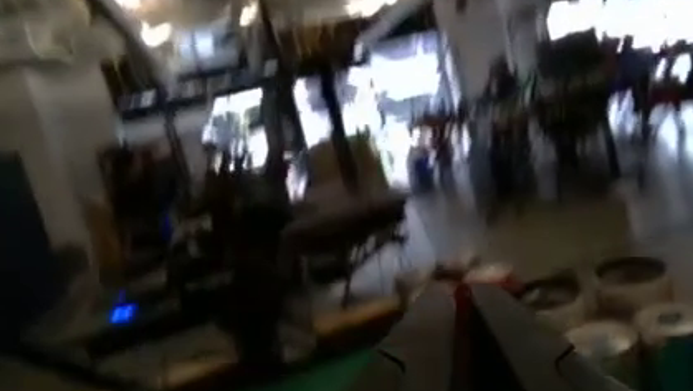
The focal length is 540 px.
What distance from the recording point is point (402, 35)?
4641 mm

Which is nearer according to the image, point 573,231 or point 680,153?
point 573,231

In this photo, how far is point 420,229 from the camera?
464.6 centimetres

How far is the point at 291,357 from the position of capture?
784 millimetres

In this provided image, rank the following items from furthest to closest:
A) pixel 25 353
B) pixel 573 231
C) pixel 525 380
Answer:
pixel 573 231 → pixel 25 353 → pixel 525 380

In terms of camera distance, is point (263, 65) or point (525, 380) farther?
point (263, 65)

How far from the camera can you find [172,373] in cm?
85.5

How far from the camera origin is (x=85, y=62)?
13.214 feet

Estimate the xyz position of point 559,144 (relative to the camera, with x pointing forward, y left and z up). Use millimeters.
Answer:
(4523, -1852, 437)

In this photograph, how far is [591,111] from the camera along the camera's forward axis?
4.420 meters

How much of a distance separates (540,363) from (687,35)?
4.863 metres

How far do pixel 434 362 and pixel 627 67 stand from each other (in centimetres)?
491.2

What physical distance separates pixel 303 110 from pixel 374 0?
3.772 ft

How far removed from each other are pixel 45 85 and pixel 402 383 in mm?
4470

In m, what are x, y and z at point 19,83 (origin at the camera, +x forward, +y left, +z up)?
(3.879, 2.223, 0.758)

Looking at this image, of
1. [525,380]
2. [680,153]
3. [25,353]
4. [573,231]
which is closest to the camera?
[525,380]

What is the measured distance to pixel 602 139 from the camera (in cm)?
440.9

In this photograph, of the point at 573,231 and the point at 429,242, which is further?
the point at 429,242

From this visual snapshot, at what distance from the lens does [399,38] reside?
15.209 ft

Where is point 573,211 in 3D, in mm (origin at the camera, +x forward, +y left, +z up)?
(4239, -1854, -128)

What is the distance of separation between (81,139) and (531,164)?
139.87 inches

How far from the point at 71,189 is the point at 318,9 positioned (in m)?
2.309

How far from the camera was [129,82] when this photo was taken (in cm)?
415.0
